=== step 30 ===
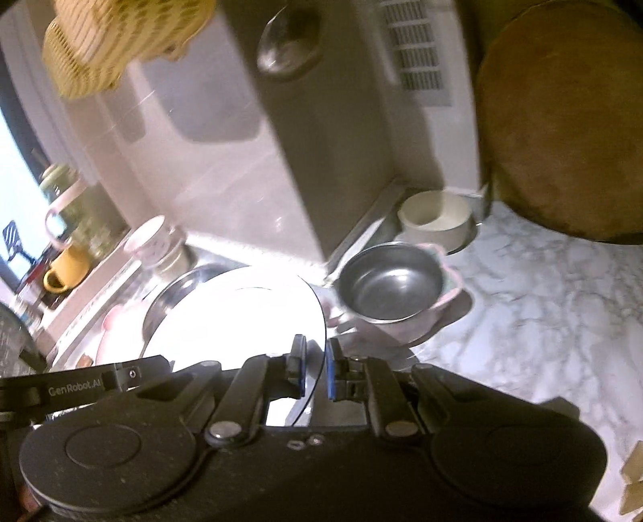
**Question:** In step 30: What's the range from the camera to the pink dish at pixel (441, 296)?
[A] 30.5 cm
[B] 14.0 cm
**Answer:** A

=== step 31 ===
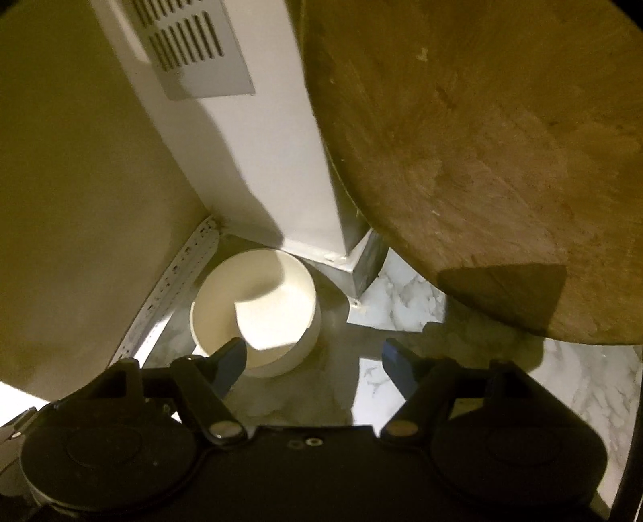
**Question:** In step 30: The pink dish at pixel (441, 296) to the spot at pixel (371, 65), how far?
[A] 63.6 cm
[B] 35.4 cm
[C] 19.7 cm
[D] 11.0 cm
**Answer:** B

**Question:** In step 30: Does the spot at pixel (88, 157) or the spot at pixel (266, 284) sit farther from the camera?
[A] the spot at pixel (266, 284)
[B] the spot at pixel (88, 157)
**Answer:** B

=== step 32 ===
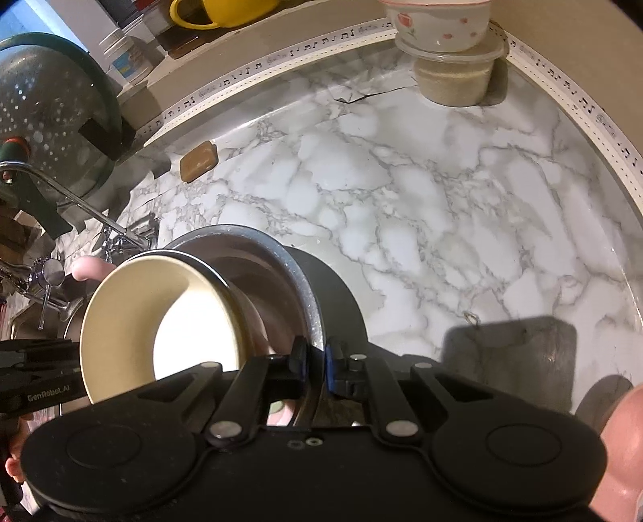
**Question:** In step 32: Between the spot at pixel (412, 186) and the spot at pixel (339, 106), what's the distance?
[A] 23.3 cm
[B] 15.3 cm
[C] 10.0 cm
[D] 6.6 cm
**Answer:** B

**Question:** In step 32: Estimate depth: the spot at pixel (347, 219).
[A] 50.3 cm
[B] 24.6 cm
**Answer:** B

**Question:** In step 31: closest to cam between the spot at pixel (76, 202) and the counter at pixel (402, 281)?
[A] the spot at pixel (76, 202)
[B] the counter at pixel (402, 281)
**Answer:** A

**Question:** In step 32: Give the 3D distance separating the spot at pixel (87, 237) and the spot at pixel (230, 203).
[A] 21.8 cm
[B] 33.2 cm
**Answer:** B

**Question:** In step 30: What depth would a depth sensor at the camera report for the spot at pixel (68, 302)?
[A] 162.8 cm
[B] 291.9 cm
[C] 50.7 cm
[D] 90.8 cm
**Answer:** C

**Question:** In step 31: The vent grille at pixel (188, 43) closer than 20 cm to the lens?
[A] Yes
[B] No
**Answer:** A

